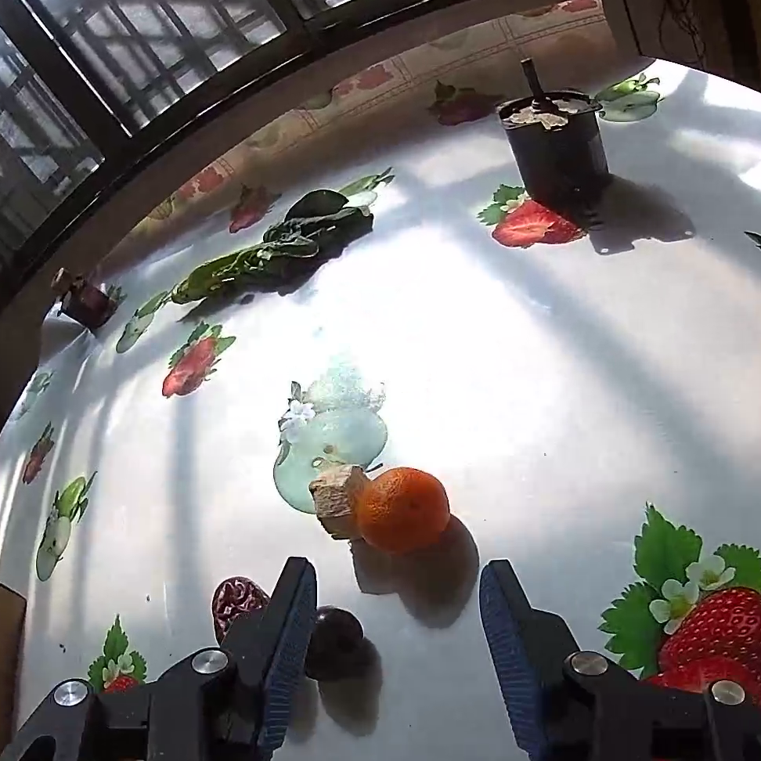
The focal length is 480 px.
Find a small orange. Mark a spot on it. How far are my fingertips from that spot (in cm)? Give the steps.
Where the fingertips would meet: pixel (398, 577), depth ≈ 12.9 cm
Small orange: pixel (403, 506), depth ≈ 15.6 cm
Ahead = object depth - fingertip depth = 15.6 - 12.9 = 2.7 cm
Right of the fingertips ≈ 0.2 cm
Down from the fingertips ≈ -1.6 cm
Total distance = sqrt(ahead^2 + right^2 + down^2) = sqrt(2.7^2 + 0.2^2 + (-1.6)^2) = 3.1 cm
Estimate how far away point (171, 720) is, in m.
0.059
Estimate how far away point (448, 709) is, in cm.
13.5
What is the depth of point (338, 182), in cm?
42.1
